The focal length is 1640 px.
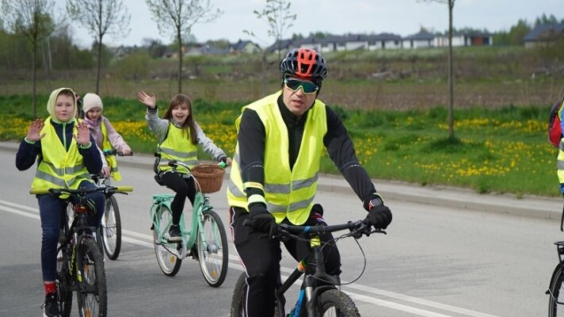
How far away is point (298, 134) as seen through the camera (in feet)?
26.0

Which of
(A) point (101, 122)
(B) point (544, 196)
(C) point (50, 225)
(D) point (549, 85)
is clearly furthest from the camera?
(D) point (549, 85)

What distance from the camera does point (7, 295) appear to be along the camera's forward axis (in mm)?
13647

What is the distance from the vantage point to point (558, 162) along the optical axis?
31.0ft

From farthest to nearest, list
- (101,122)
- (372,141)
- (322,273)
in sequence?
1. (372,141)
2. (101,122)
3. (322,273)

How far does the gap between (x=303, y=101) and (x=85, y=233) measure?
3.76 m

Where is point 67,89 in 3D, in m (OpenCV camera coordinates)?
(-1.57, -0.50, 11.96)

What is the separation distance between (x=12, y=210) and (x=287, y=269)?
8.04 metres

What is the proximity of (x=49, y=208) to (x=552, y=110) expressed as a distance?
378 centimetres

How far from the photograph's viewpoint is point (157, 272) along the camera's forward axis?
15344 mm

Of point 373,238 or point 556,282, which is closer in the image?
point 556,282

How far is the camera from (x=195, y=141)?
592 inches

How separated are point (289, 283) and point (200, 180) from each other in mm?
6415

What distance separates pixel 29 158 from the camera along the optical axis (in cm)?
1152

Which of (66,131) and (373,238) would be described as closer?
(66,131)

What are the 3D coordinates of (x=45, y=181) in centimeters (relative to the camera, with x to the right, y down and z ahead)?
(-171, 16, 1181)

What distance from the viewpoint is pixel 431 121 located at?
42852 mm

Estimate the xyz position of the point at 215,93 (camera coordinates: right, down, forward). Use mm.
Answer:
(-2919, -2849, 72227)

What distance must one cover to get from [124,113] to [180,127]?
43137mm

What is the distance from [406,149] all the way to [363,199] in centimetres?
2392

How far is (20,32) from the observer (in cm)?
6244

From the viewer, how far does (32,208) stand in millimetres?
22388

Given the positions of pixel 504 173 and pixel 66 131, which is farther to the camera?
pixel 504 173
